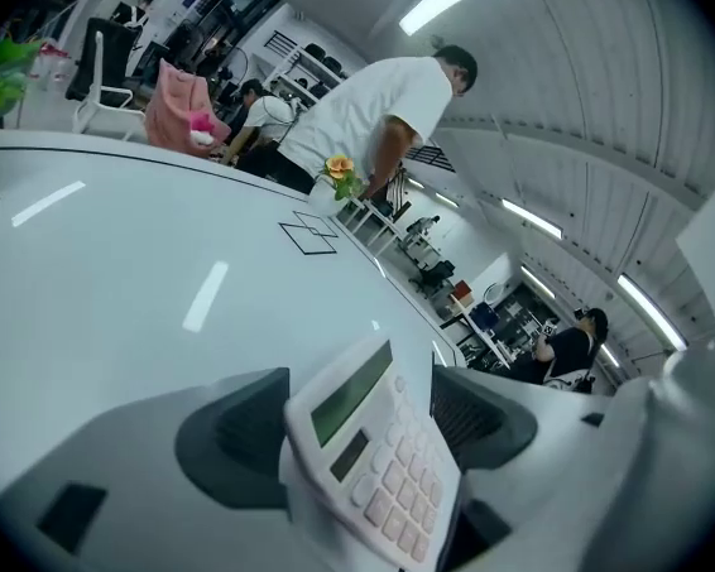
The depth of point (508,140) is 180.4 centimetres.
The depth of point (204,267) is 12.5 centimetres.
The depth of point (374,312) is 27.9 centimetres.
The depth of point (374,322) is 25.9 centimetres.
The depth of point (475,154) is 278.3 centimetres.
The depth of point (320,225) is 37.8 centimetres.
